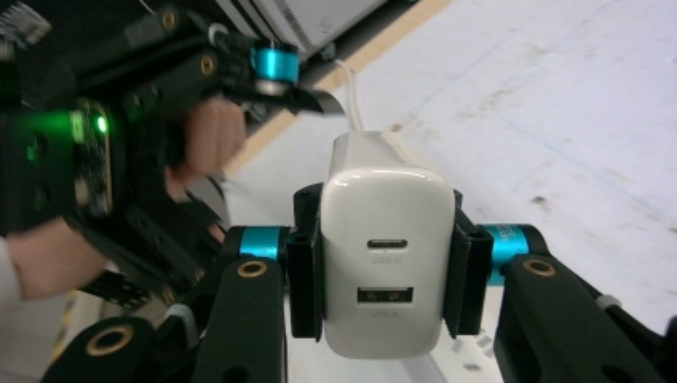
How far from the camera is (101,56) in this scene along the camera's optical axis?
0.142 m

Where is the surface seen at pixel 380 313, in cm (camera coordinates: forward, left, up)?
(8.4, -1.0, -3.0)

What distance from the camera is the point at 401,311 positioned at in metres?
0.084

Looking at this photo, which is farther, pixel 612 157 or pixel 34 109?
pixel 612 157

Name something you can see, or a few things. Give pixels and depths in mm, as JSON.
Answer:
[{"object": "white USB charger", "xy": [384, 208], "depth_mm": 77}]

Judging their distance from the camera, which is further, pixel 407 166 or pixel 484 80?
pixel 484 80

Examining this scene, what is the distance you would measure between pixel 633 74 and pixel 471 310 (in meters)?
0.307

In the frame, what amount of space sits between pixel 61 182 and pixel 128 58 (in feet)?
0.195

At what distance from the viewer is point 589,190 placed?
240 mm

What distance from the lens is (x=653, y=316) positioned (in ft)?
0.613

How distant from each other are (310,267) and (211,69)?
95mm

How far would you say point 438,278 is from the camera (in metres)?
0.082

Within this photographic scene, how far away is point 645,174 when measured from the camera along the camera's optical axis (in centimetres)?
22.9

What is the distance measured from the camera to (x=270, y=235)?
3.27 inches

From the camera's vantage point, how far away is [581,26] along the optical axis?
0.328m

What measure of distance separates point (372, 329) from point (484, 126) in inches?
10.98

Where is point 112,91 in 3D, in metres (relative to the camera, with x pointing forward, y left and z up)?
(0.147, 0.096, 0.042)

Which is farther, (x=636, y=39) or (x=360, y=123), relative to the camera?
(x=360, y=123)
